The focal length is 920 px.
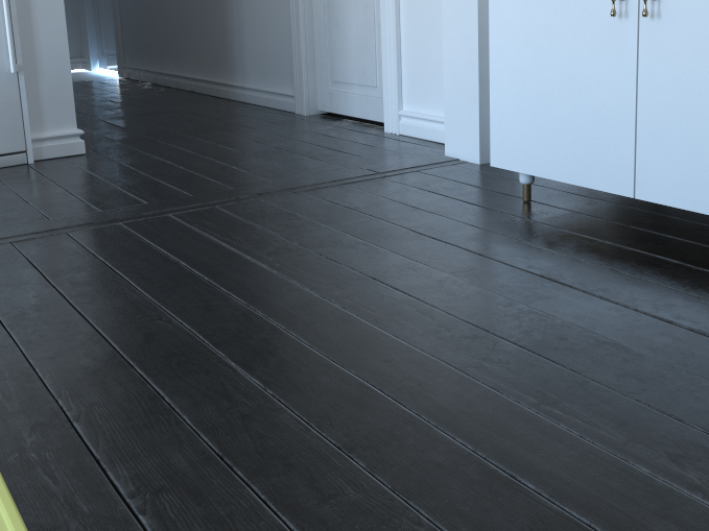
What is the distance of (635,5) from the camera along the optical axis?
2.42 m

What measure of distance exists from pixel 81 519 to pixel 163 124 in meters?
3.92

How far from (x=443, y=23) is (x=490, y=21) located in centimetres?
80

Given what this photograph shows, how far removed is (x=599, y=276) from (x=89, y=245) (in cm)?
148

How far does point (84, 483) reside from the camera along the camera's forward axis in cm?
146

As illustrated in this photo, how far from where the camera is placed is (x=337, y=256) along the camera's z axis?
2.57 m

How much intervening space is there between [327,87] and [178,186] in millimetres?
1766

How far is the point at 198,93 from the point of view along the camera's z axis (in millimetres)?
6424

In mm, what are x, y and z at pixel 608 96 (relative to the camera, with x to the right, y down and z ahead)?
(707, -473, 2570)

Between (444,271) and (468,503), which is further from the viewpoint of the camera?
(444,271)

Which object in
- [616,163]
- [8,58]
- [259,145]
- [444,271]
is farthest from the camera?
[259,145]

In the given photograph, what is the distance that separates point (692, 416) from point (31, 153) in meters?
3.28

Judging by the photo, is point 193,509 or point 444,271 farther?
point 444,271

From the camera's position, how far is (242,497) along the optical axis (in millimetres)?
1415

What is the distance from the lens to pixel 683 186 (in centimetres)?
243

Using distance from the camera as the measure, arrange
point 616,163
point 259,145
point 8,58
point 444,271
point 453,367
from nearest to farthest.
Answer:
point 453,367, point 444,271, point 616,163, point 8,58, point 259,145

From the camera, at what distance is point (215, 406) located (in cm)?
171

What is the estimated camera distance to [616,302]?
7.06 ft

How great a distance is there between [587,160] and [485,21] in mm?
1062

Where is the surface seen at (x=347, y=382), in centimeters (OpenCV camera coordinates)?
(-2, 22, 179)

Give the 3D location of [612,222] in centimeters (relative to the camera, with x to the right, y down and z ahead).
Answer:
(77, -13, 279)

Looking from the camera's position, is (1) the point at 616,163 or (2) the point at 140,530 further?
(1) the point at 616,163

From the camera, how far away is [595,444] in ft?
5.06
